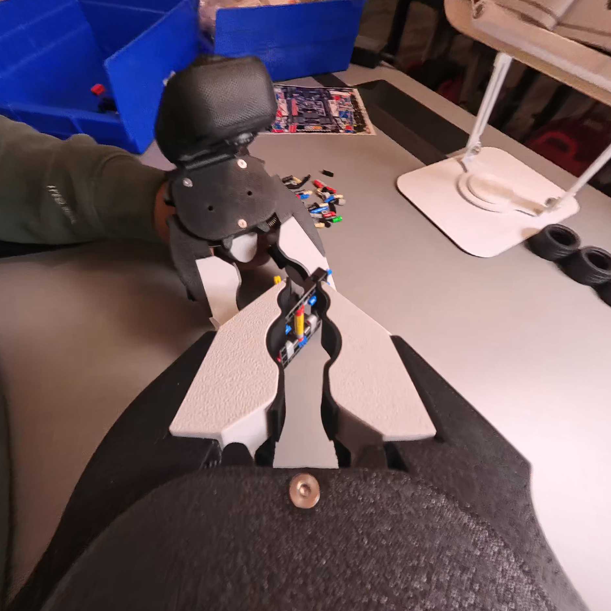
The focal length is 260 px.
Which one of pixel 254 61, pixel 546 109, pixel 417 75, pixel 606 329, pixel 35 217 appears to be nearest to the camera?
pixel 254 61

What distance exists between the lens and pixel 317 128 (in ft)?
1.436

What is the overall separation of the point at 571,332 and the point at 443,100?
0.495 metres

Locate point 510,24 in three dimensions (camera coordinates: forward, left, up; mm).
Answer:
(239, -186, 255)

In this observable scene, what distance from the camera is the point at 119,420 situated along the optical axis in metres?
0.067

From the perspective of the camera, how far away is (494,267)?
31.0cm

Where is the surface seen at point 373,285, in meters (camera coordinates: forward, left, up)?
(0.286, -0.074, 0.021)

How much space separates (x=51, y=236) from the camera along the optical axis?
0.832 ft

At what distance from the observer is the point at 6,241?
10.56 inches

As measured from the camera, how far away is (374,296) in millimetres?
279

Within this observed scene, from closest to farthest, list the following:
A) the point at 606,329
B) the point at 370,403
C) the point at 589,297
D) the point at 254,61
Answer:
the point at 370,403
the point at 254,61
the point at 606,329
the point at 589,297

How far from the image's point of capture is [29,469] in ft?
0.615

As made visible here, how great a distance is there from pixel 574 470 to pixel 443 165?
395 millimetres

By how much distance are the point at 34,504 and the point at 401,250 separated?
0.385 m

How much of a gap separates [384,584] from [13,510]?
26.6 cm

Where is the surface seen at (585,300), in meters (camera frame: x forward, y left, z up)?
(0.293, -0.314, 0.005)

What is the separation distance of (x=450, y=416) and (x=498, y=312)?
0.272m

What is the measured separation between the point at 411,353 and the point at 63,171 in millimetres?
304

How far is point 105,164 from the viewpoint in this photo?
8.86 inches

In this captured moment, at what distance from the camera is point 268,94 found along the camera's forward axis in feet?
0.370

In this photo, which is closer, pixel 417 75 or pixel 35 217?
pixel 35 217

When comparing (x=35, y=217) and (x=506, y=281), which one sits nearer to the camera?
(x=35, y=217)
